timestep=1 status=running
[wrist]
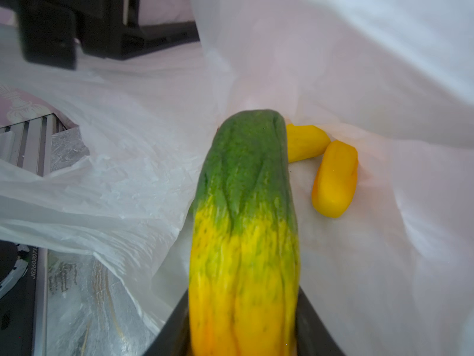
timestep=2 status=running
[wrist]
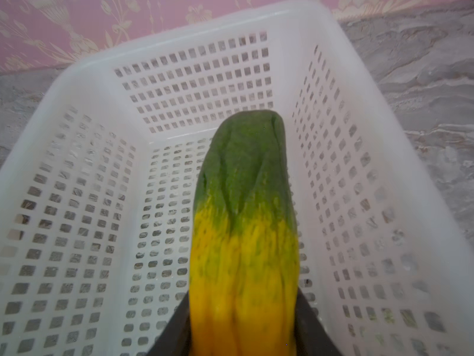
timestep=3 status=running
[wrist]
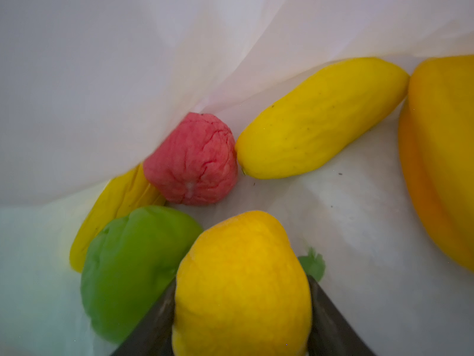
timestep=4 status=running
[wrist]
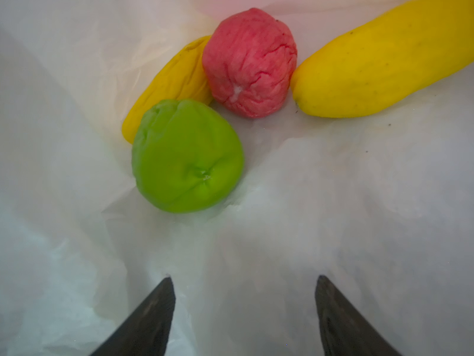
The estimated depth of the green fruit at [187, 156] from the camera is 0.122 m.
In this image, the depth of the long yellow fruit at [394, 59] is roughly 0.112 m.
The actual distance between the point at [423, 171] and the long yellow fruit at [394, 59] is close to 0.068 m.
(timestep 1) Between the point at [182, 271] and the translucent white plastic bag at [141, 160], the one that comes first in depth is the translucent white plastic bag at [141, 160].
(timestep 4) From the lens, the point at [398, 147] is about 0.133 m away.
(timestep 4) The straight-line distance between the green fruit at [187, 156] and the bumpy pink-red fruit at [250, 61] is 0.071 m.
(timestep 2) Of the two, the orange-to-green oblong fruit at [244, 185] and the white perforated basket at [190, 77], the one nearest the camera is the orange-to-green oblong fruit.
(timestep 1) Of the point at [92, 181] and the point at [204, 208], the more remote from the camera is the point at [92, 181].
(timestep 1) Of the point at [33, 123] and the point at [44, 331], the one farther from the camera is the point at [33, 123].
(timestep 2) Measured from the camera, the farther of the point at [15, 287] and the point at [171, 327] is the point at [15, 287].
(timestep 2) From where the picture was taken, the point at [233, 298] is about 0.065 m away.
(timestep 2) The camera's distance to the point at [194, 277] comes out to 0.072 m.
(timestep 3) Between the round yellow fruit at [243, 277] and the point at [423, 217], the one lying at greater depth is the point at [423, 217].
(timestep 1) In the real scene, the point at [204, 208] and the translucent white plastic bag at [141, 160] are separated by 0.097 m, point to point.
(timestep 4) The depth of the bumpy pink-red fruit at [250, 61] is 0.130 m.
